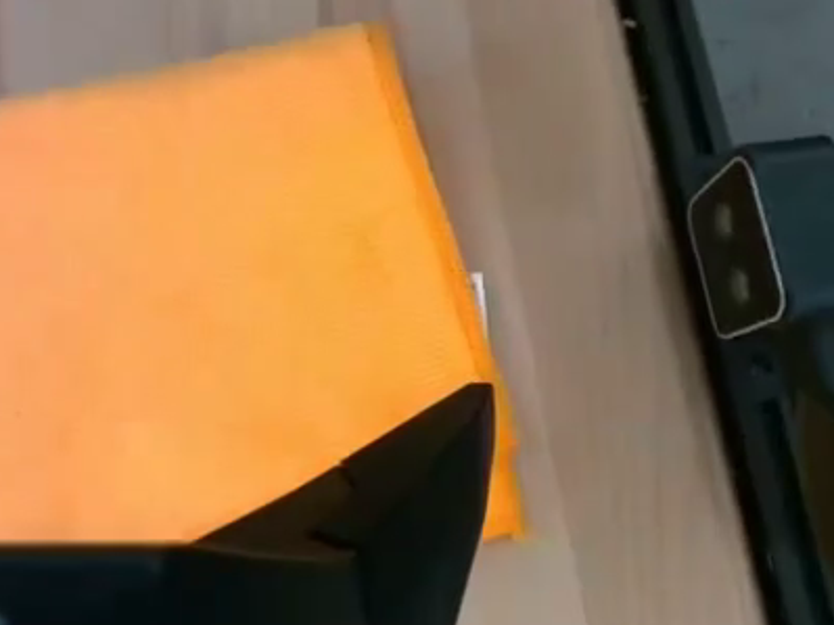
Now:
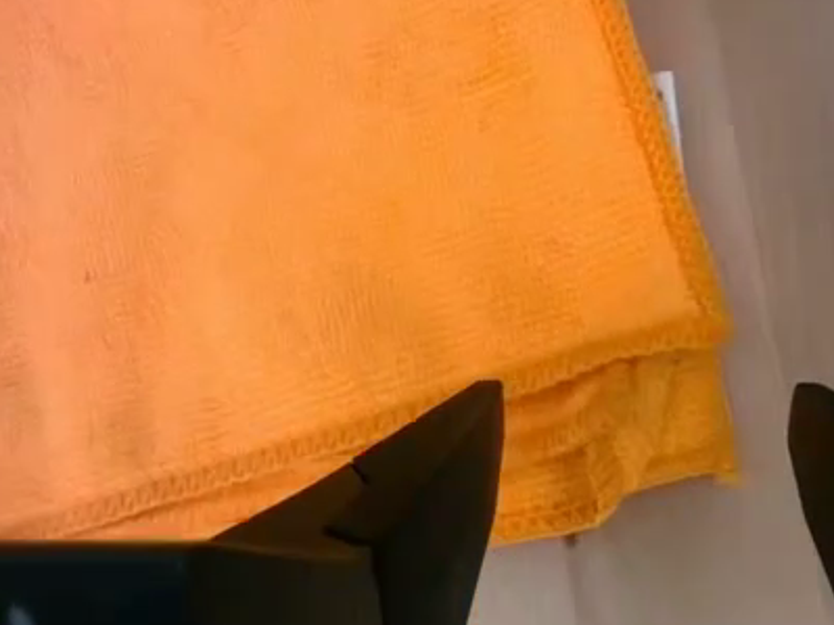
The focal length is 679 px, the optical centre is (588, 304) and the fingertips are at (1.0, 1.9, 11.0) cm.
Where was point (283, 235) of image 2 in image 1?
[199, 378]
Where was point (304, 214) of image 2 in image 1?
[216, 363]
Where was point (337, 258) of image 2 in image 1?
[243, 396]
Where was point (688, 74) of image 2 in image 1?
[491, 265]
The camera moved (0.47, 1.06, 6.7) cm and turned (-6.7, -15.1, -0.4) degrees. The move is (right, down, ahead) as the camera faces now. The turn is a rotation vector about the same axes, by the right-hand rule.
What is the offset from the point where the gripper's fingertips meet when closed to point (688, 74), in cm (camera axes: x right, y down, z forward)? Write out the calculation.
Match in image 1: (491, 265)
Lens distortion: small
Without the rotation = (491, 265) rotated by (6.7, 15.1, 0.4) degrees = (672, 184)
Shift in y = 184 - 74 = 110 px
Pixels from centre = 184 - 304 = -120 px
Depth = (focal length * move down - pixels from centre * move ahead) / shift = (679 * 1.06 - (-120) * 6.7) / 110 = (719.74 - (-804)) / 110 = 1523.74 / 110 = 13.9 cm
Right of the camera = (x - centre x) * depth / focal length = (688 - 588) * 13.9 / 679 = 2.0 cm
Down from the camera = (y - centre y) * depth / focal length = (74 - 304) * 13.9 / 679 = -4.7 cm
From the fingertips = (right, down, depth) - fingertips = (2.0, -4.7, 13.9) - (1.0, 1.9, 11.0) = (1.0, -6.6, 2.9) cm
Between the fingers? no
